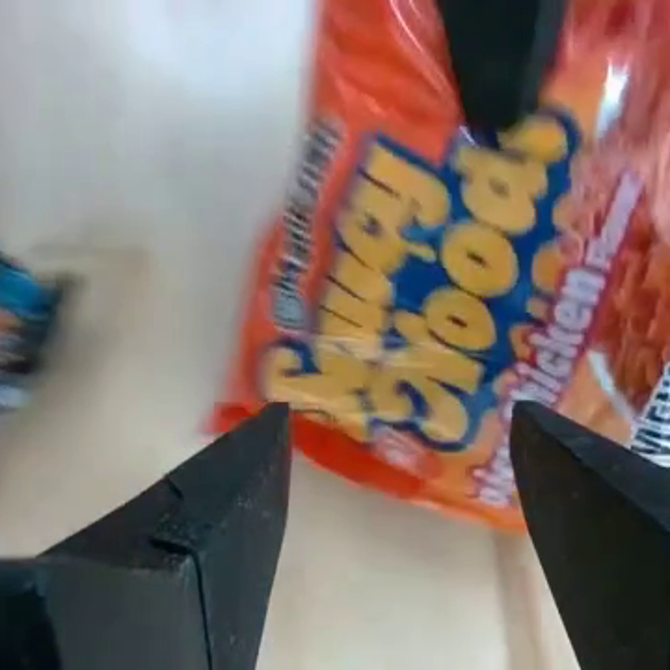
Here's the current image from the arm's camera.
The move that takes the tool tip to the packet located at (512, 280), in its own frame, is 0.8 in to the right, 0.9 in up and 0.9 in forward.
